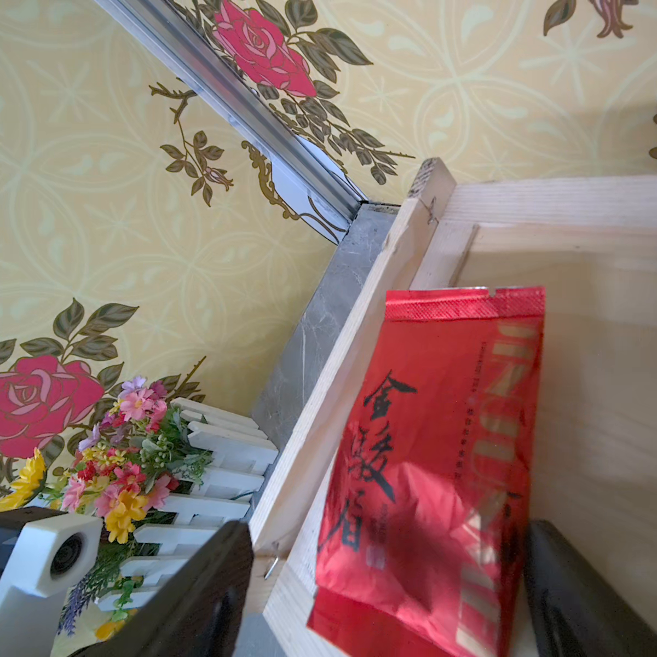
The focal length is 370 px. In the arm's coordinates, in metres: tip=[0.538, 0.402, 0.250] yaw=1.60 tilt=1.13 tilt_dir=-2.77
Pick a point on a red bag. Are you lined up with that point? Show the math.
Red bag: pixel (459, 350)
Going straight down, the gripper lands at: (383, 540)
Offset right in the image ≈ 0.026 m
Offset up in the image ≈ 0.043 m
Image right, in the arm's axes = (cos(yaw), sin(yaw)) = (cos(1.60), sin(1.60)) = (-0.029, 1.000)
Image up, in the arm's axes = (-sin(yaw), cos(yaw)) = (-1.000, -0.029)
Move = offset right · image right + offset up · image up = 0.026 · (-0.029, 1.000) + 0.043 · (-1.000, -0.029) = (-0.044, 0.025) m
Goal = tip + move = (0.538, 0.402) + (-0.044, 0.025) = (0.494, 0.427) m
Length of the move = √((-0.044)² + 0.025²) = 0.051 m
Lined up (within 0.02 m)? 0.051 ≥ 0.02, so no
